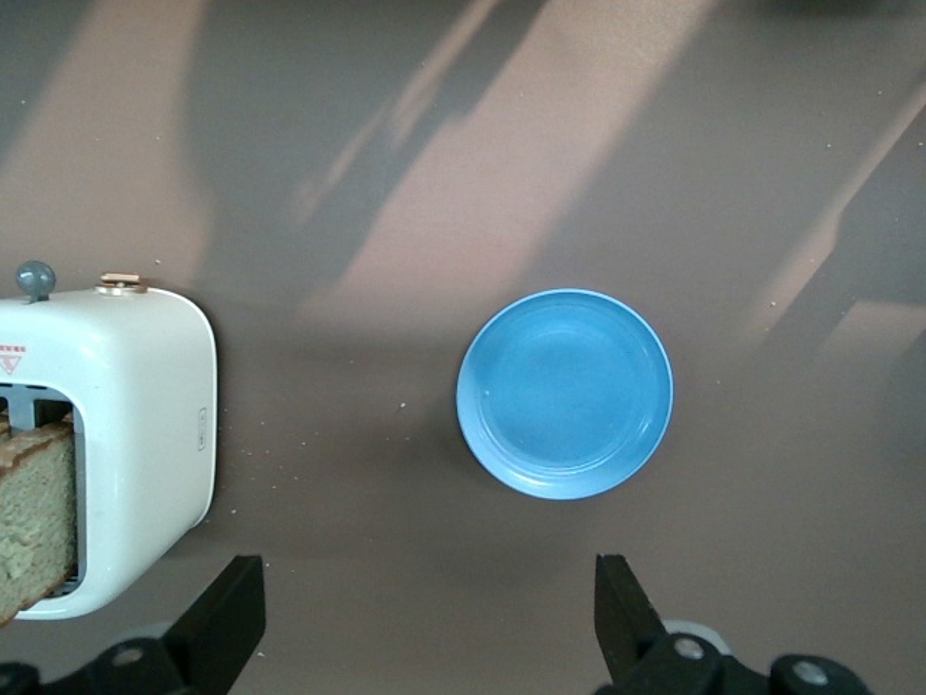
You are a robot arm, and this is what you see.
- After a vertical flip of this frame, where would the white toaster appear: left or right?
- left
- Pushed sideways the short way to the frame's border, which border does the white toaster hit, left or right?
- left
